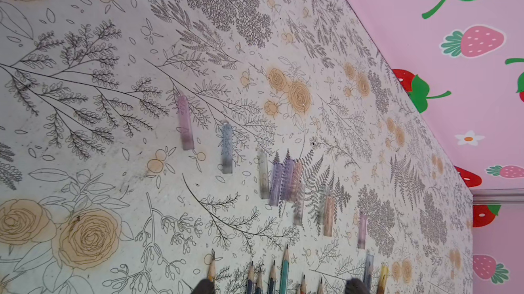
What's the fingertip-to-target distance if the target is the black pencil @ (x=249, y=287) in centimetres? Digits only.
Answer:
19.0
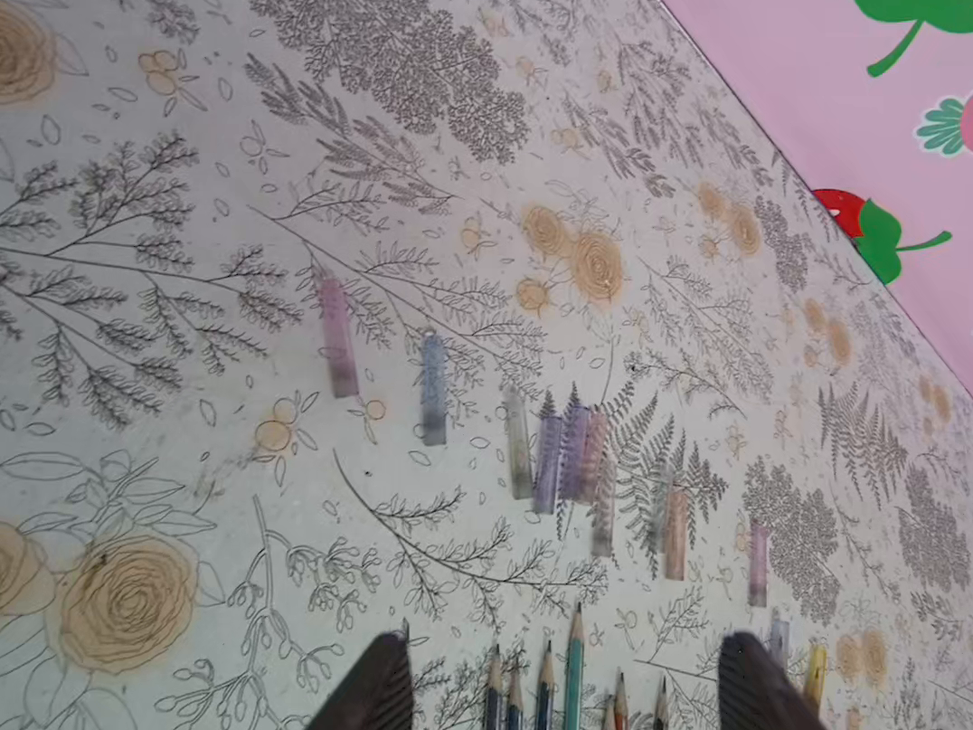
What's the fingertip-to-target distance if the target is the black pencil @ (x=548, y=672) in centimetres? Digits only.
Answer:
21.4
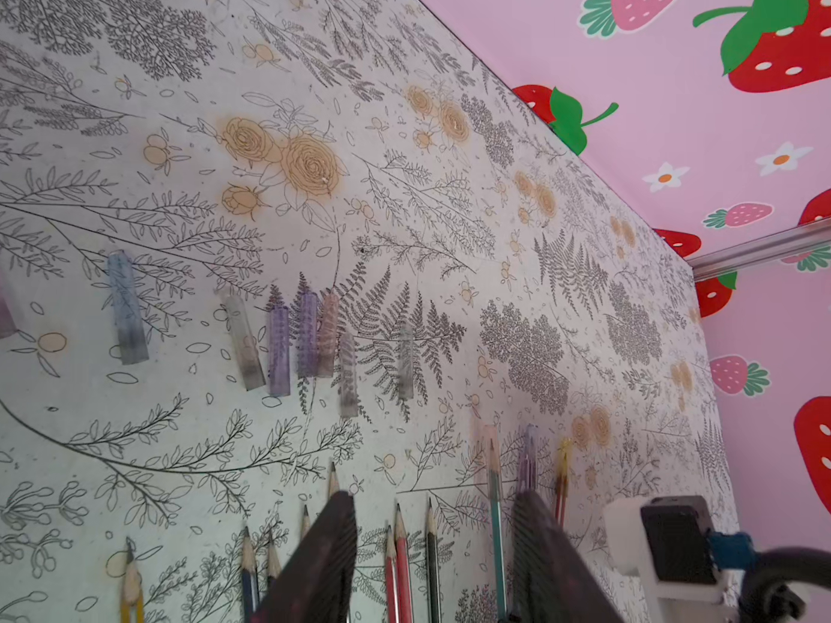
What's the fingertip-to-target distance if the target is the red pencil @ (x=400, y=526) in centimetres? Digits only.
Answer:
17.3
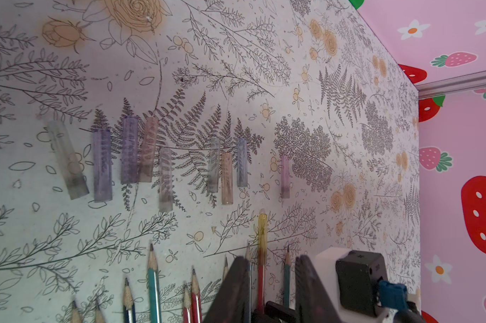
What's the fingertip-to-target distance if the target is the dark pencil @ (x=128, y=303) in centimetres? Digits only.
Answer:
13.6
